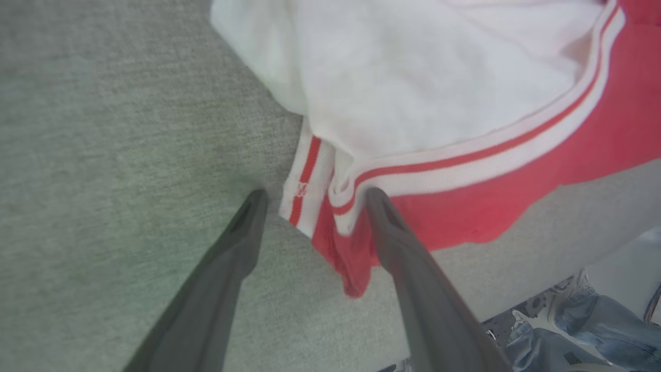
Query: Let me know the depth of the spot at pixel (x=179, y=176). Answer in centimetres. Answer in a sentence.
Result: The camera sees the spot at pixel (x=179, y=176) at a depth of 8.7cm.
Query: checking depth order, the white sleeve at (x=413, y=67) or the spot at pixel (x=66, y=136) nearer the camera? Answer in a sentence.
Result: In the comparison between the white sleeve at (x=413, y=67) and the spot at pixel (x=66, y=136), the closer to the camera is the spot at pixel (x=66, y=136).
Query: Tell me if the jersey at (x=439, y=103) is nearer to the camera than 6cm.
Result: No
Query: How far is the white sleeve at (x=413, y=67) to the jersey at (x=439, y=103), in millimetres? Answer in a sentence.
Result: From the white sleeve at (x=413, y=67) to the jersey at (x=439, y=103) it is 19mm.
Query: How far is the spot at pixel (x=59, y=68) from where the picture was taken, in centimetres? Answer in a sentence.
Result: Relative to the camera, the spot at pixel (x=59, y=68) sits at a depth of 7.1cm.
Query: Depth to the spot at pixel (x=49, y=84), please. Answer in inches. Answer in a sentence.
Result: The camera sees the spot at pixel (x=49, y=84) at a depth of 2.8in.
